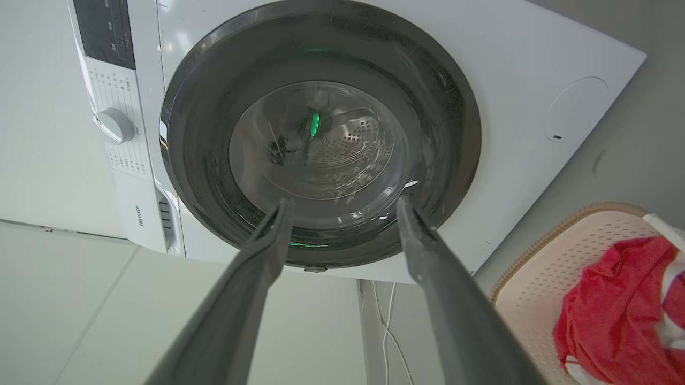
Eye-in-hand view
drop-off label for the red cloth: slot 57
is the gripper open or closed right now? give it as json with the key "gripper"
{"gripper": "open"}

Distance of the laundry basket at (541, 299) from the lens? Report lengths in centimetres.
45.0 cm

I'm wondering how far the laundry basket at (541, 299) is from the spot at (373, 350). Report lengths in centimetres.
104.0 cm

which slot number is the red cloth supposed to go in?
slot 57

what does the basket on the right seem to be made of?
plastic

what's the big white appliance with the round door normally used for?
washing clothes

